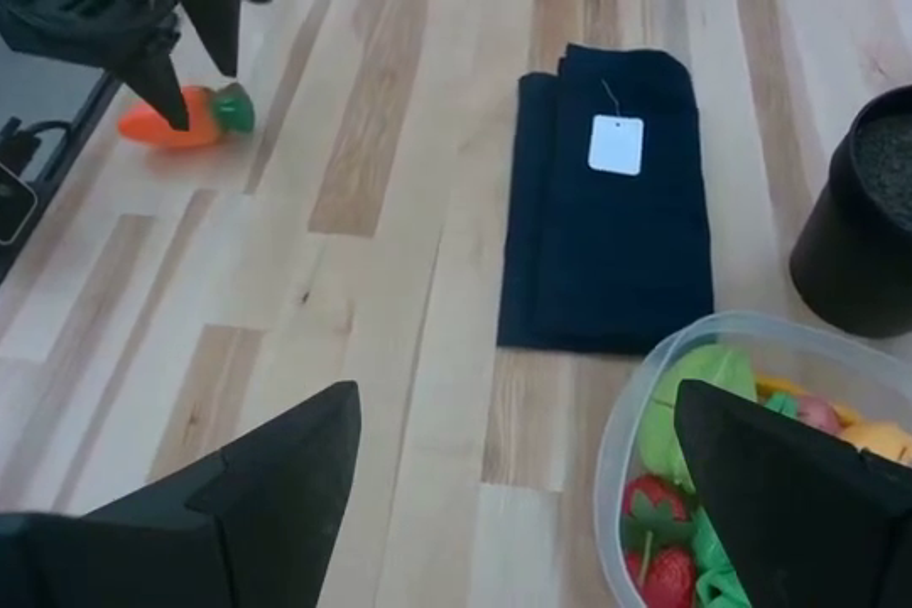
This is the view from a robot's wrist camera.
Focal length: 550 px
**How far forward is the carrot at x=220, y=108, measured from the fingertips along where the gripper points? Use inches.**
12 in.

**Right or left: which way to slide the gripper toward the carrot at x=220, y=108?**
Left.

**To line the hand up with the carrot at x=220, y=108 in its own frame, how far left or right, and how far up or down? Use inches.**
Left: 7 in, up: 2 in.

